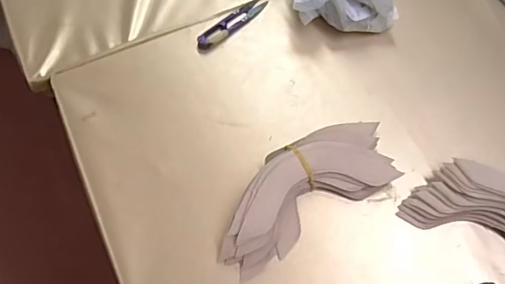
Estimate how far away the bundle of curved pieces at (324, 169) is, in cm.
44.4
